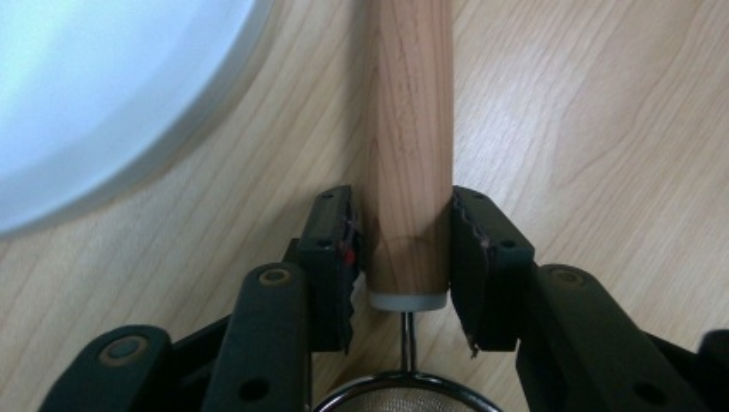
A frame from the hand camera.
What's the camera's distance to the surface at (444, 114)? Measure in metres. 0.086 m
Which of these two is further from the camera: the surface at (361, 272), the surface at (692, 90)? the surface at (692, 90)
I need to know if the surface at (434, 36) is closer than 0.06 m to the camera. no
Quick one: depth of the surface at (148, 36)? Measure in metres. 0.094 m
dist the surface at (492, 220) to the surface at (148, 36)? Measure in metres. 0.095 m
